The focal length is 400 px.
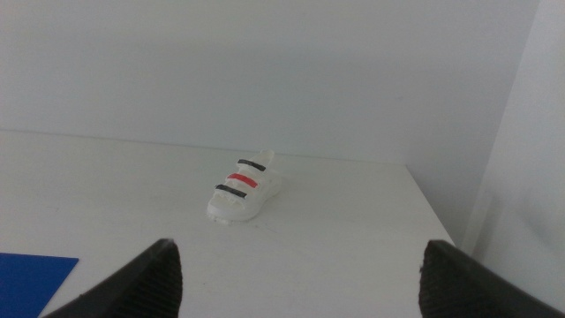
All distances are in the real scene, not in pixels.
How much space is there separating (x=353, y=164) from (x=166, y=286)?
1.839 ft

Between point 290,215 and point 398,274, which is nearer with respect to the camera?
point 398,274

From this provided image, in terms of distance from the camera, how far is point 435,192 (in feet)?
2.233

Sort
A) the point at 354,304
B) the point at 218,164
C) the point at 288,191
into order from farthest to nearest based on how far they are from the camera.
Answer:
the point at 218,164
the point at 288,191
the point at 354,304

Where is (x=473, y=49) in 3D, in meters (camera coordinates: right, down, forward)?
(0.288, -0.163, 0.587)

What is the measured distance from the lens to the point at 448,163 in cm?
66.0

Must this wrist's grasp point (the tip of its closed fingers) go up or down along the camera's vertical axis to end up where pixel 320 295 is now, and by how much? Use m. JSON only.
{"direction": "down", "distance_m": 0.088}

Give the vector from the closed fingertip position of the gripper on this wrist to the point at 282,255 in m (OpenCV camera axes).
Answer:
(-0.002, 0.064, 0.287)

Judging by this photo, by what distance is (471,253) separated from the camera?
66.7 cm

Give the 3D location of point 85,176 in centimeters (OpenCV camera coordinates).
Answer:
(-25.1, 2.0, 52.5)

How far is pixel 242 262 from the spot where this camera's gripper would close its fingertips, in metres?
0.284

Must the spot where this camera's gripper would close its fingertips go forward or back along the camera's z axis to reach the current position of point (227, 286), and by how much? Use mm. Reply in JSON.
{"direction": "forward", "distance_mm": 240}

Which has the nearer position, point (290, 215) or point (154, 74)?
point (290, 215)

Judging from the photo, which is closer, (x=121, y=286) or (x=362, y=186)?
(x=121, y=286)

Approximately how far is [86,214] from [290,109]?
32.3 cm

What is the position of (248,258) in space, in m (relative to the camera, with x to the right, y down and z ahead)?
(-0.028, 0.097, 0.398)

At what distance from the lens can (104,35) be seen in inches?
22.72

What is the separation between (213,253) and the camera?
1.309ft

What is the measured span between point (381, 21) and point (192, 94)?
0.981ft

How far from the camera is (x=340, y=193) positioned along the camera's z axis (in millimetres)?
544

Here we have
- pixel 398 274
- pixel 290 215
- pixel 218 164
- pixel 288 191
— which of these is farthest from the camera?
pixel 218 164

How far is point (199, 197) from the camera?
50.0 cm

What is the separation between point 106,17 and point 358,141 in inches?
16.47

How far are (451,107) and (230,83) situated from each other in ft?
1.125

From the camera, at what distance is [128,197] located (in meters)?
0.484

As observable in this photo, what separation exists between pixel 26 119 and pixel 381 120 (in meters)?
0.556

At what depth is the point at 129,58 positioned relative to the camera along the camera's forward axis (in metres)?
0.590
